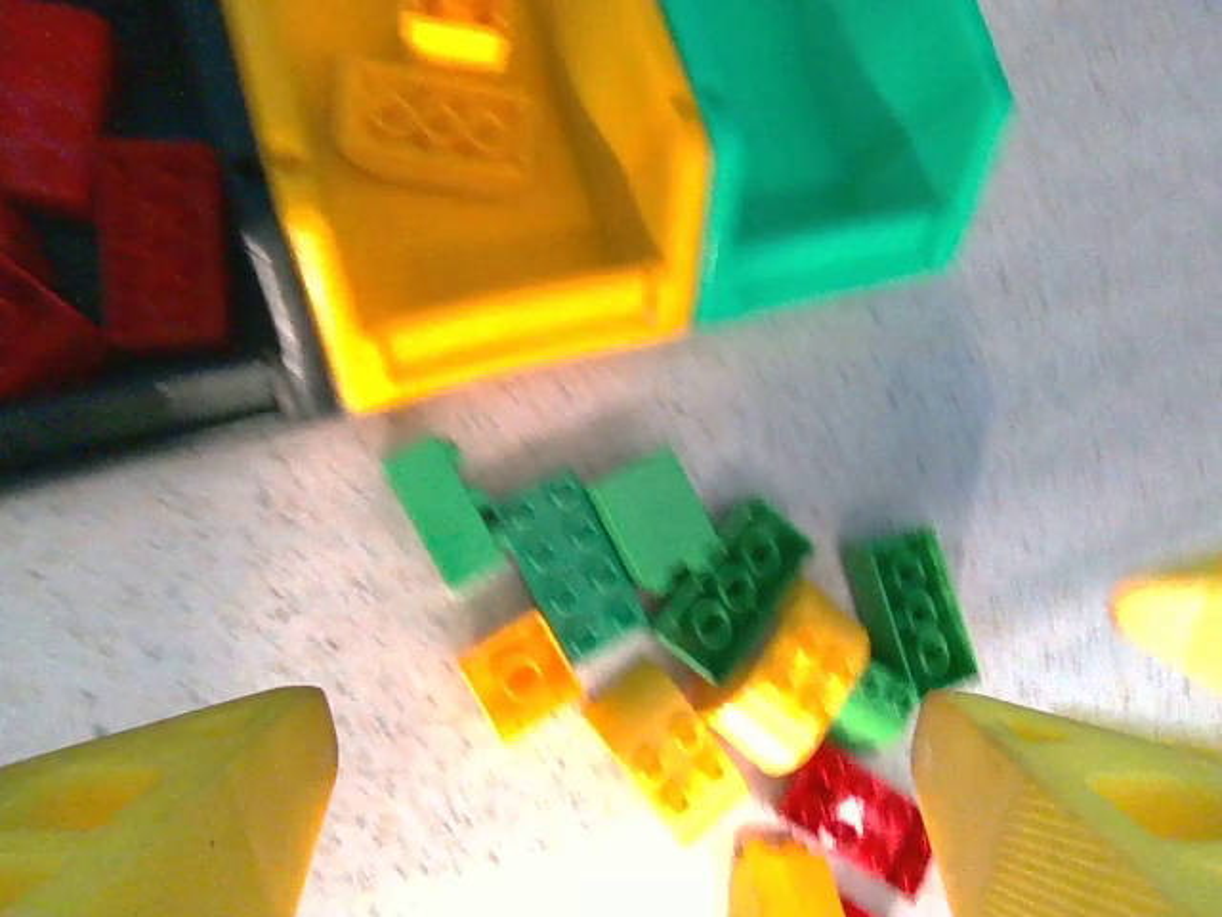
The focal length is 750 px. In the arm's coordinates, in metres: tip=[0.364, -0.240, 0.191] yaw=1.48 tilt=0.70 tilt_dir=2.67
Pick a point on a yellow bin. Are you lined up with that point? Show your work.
Yellow bin: at (485, 218)
Going straight down, the gripper lands at: (481, 640)
Gap right in the image ≈ -0.002 m
Gap up in the image ≈ 0.153 m
Image right, in the arm's axes = (cos(yaw), sin(yaw)) = (cos(1.48), sin(1.48)) = (0.091, 0.996)
Image up, in the arm's axes = (-sin(yaw), cos(yaw)) = (-0.996, 0.091)
Move = gap right · image right + gap up · image up = -0.002 · (0.091, 0.996) + 0.153 · (-0.996, 0.091) = (-0.153, 0.012) m
Target = tip + move = (0.364, -0.240) + (-0.153, 0.012) = (0.211, -0.228) m
Length of the move = √((-0.153)² + 0.012²) = 0.153 m
Lined up (within 0.02 m)? 0.153 ≥ 0.02, so no
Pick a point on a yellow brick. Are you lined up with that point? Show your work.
Yellow brick: at (520, 677)
Going straight down, the gripper lands at: (481, 640)
Gap right in the image ≈ 0.013 m
Gap up in the image ≈ -0.012 m
Image right, in the arm's axes = (cos(yaw), sin(yaw)) = (cos(1.48), sin(1.48)) = (0.091, 0.996)
Image up, in the arm's axes = (-sin(yaw), cos(yaw)) = (-0.996, 0.091)
Move = gap right · image right + gap up · image up = 0.013 · (0.091, 0.996) + (-0.012) · (-0.996, 0.091) = (0.013, 0.012) m
Target = tip + move = (0.364, -0.240) + (0.013, 0.012) = (0.377, -0.228) m
Length of the move = √(0.013² + 0.012²) = 0.018 m
Lined up (within 0.02 m)? 0.018 < 0.02, so yes
